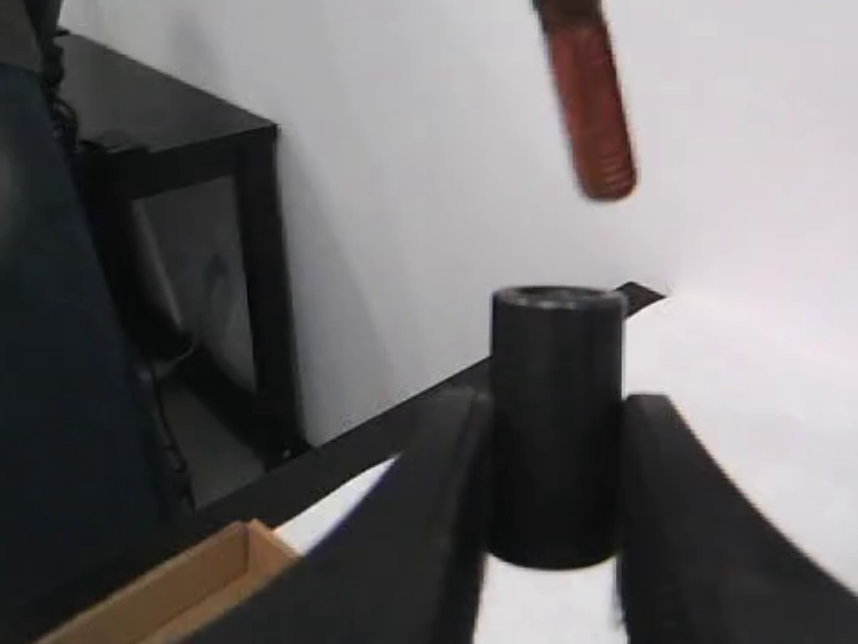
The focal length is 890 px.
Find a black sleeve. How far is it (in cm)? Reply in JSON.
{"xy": [558, 421], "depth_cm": 10.8}
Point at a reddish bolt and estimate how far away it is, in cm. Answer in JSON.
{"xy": [582, 93], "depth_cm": 11.9}
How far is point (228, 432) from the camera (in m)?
1.861
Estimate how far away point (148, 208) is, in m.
1.942
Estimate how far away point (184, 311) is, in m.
1.985
